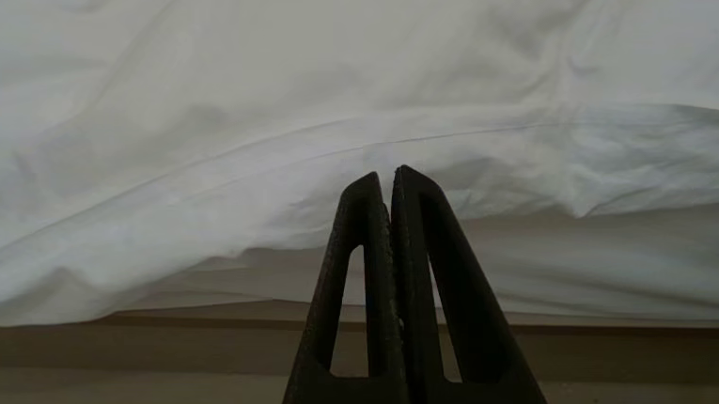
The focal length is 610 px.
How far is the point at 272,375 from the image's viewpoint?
2.953 feet

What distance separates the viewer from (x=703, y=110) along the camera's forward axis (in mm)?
322

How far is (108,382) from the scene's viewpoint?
2.953 feet

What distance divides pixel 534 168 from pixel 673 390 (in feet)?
2.24

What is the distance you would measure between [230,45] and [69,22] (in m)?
0.14

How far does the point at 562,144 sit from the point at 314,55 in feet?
0.46

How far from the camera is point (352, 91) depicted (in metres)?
0.28

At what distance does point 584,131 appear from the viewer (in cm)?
33.0

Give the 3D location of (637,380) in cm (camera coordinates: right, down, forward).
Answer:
(38.1, 24.5, 85.2)

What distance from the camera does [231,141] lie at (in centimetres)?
28.4

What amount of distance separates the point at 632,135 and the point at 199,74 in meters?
0.22

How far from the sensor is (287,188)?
0.895 feet

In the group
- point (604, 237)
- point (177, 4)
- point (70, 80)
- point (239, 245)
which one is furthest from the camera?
point (604, 237)

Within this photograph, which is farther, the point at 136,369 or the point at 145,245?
the point at 136,369

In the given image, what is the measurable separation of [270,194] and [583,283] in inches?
12.42

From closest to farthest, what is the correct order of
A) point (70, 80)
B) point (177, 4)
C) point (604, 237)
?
point (177, 4)
point (70, 80)
point (604, 237)

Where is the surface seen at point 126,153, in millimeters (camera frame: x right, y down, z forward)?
(-116, -24, 299)

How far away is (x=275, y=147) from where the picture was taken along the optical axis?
27.7 cm

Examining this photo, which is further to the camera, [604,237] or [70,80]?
[604,237]

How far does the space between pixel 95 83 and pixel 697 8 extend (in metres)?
0.34

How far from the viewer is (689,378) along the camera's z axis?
2.788 ft

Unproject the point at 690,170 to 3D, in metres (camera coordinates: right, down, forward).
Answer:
(0.177, -0.017, 0.336)
